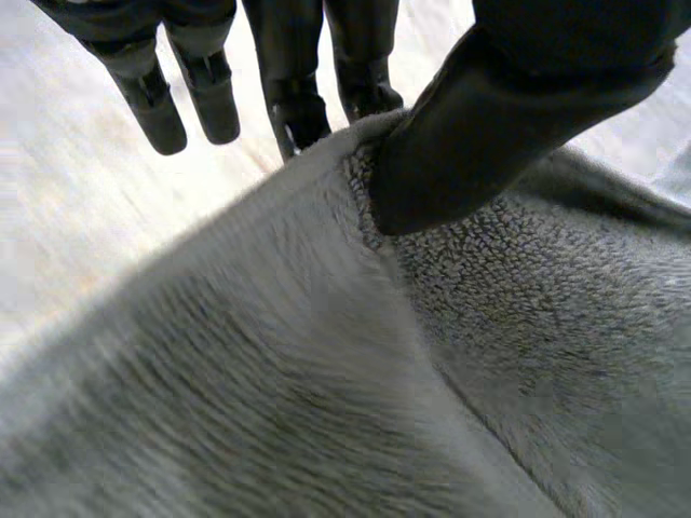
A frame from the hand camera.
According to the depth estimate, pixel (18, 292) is 0.500 m from the camera.
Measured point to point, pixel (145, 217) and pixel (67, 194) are 0.100 m apart.
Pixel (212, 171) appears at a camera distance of 0.596 m.
